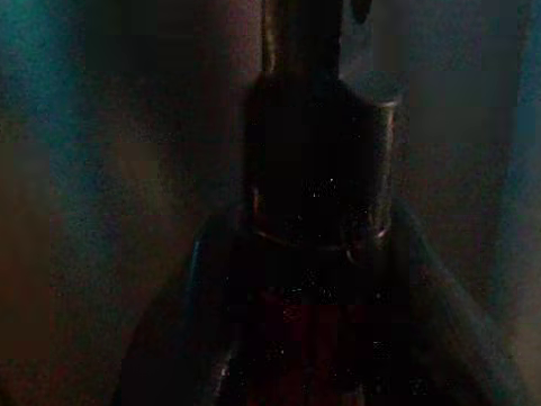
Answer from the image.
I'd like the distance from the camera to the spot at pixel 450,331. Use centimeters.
6.1
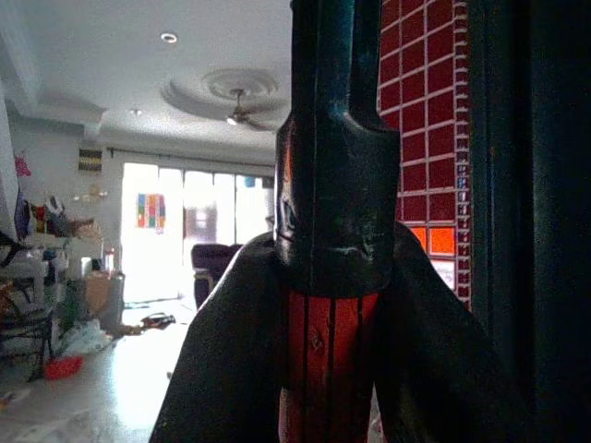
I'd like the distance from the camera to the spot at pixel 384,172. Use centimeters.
6.2
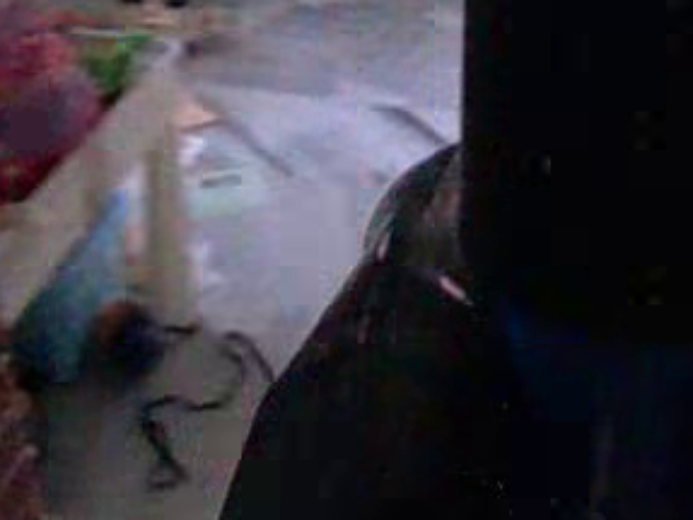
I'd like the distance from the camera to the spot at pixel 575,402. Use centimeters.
6.6
